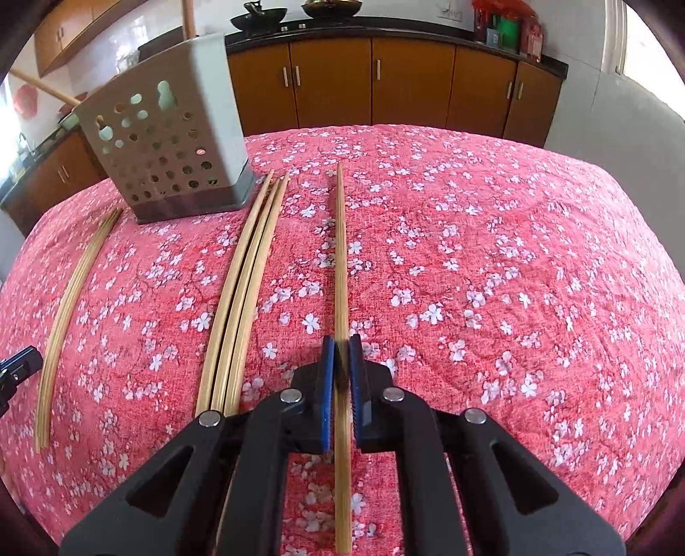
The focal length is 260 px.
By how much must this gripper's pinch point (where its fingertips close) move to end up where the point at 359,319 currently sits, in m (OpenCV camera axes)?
(0.008, -0.015, 0.011)

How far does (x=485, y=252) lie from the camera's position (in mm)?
167

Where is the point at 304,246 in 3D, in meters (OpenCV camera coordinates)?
(-0.025, -0.021, 0.173)

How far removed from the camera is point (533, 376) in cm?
11.2

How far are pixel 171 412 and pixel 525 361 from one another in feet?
0.646

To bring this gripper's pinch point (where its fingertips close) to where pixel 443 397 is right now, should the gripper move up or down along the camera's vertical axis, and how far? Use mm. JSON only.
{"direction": "down", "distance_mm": 21}

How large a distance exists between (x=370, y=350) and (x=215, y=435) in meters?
0.087

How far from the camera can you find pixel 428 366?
0.404ft

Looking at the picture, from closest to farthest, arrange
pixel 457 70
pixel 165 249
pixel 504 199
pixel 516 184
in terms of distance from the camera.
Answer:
pixel 165 249 → pixel 504 199 → pixel 516 184 → pixel 457 70

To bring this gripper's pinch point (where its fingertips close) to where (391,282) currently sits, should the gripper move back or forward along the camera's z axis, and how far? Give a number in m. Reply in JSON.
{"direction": "forward", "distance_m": 0.024}

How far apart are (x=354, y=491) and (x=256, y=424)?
0.215ft

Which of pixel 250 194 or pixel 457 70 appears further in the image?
pixel 457 70

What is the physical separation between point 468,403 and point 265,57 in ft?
4.618

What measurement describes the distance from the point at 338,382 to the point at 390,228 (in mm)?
112

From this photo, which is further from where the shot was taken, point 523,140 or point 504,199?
point 523,140

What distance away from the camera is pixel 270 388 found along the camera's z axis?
0.118 meters

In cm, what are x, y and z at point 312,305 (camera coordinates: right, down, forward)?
(-1.6, 1.5, 14.6)

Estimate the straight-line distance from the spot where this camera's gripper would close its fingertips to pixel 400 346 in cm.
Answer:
2.9

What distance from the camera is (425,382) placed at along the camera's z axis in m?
0.117

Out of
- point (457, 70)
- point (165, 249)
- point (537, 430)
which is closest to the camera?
point (537, 430)

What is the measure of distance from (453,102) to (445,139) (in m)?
1.203

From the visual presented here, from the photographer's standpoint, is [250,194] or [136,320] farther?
[250,194]

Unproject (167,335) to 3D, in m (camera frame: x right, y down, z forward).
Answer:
(-0.108, 0.035, 0.135)

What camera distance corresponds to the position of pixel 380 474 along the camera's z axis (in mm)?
93

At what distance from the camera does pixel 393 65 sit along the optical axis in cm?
94.2

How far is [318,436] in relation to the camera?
66 mm

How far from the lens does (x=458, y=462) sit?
0.190 ft
